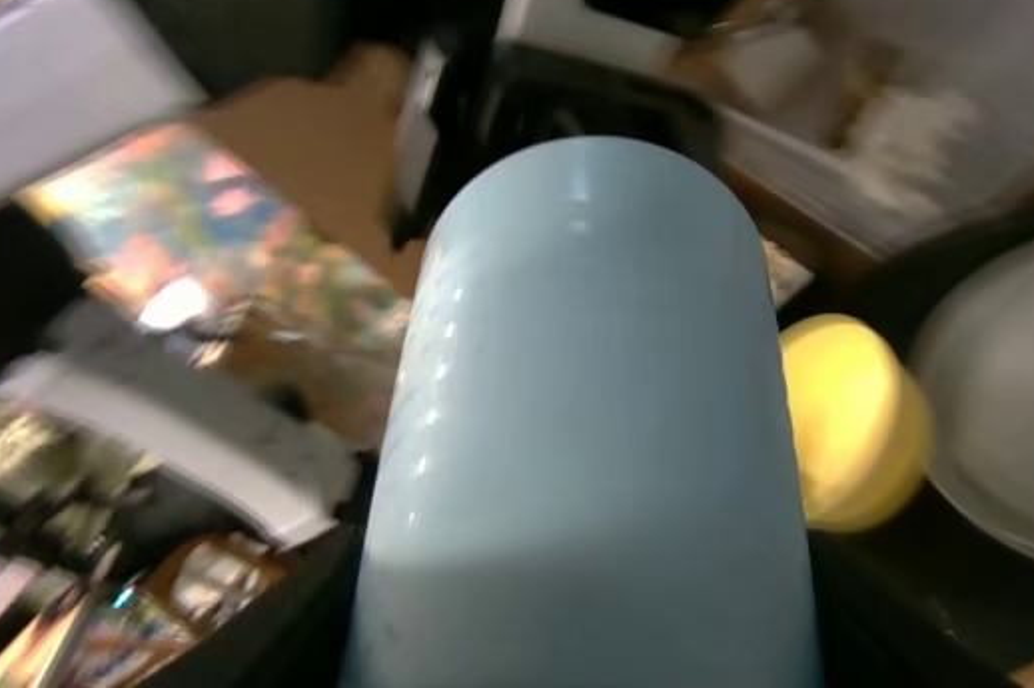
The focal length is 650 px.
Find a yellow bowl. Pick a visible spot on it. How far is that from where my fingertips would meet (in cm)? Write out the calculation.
Where the fingertips would meet: pixel (577, 565), depth ≈ 9.5 cm
Yellow bowl: pixel (857, 401), depth ≈ 35.7 cm
Ahead = object depth − fingertip depth = 35.7 − 9.5 = 26.2 cm
Right of the fingertips ≈ 15.4 cm
Down from the fingertips ≈ 0.6 cm
Distance = √(ahead² + right² + down²) = √(26.2² + 15.4² + 0.6²) = 30.4 cm
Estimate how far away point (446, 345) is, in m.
0.09
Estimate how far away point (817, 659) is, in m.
0.08
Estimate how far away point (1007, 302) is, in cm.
37.9
